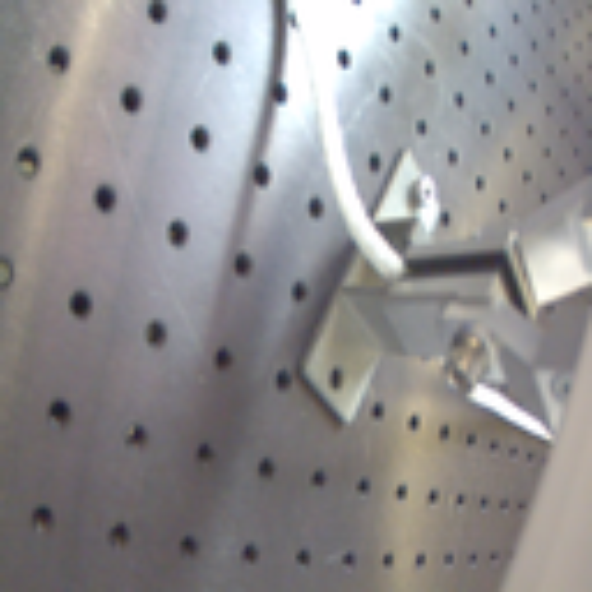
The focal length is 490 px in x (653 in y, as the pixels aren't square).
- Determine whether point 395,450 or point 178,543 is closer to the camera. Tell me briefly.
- The closer one is point 178,543.
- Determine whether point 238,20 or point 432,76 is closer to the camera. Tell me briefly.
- The closer one is point 238,20.
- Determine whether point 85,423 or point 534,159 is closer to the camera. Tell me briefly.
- The closer one is point 85,423.
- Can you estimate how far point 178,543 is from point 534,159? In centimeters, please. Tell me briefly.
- They're about 26.9 cm apart.
